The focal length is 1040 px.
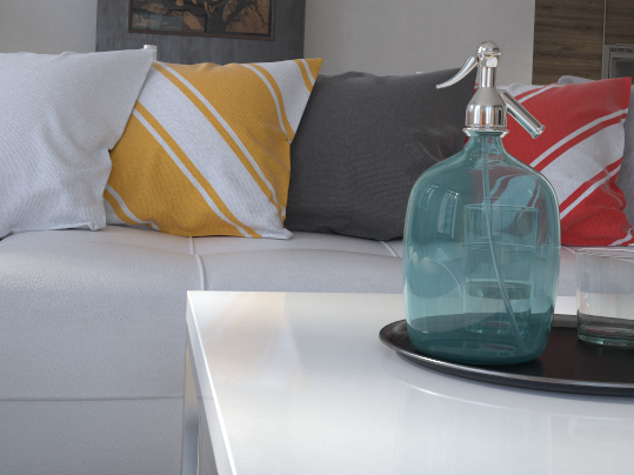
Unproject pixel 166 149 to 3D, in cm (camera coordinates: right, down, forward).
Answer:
(-32, -19, 220)

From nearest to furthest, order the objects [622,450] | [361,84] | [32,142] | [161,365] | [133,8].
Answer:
[622,450] < [161,365] < [32,142] < [361,84] < [133,8]

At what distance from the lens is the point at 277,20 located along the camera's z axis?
299 inches

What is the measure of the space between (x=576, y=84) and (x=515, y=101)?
1.71 metres

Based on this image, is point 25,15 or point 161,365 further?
point 25,15

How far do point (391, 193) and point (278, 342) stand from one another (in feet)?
4.45

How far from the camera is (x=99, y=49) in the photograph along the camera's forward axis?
7416mm

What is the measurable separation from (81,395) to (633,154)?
1.48 m

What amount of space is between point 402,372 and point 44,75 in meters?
1.62

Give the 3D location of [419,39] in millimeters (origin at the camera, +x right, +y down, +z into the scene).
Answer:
(804, -1557, 8102)

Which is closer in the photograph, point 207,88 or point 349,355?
point 349,355

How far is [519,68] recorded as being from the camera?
27.0ft

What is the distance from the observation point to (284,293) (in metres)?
1.23

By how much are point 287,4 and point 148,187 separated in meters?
5.65

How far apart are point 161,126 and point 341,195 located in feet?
1.35

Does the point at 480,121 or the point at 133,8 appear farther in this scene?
the point at 133,8

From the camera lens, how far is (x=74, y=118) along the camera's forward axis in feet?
7.18

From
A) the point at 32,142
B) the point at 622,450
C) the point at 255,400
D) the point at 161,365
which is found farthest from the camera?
the point at 32,142

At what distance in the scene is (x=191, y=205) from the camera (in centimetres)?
218

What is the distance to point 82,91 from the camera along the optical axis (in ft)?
7.32

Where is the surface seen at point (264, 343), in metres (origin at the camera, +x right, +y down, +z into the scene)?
(-0.05, 0.09, 0.90)

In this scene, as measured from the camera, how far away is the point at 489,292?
812mm

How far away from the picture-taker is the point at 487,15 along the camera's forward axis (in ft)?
26.8
